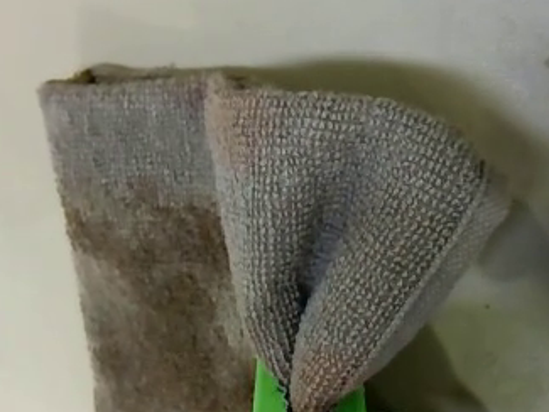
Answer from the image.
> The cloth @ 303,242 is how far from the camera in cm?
Estimated at 12.4 cm.
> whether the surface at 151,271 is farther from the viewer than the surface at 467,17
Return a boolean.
true
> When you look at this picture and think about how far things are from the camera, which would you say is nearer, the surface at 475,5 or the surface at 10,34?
The surface at 475,5 is in front.
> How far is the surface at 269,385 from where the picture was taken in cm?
Looks like 12.8 cm.
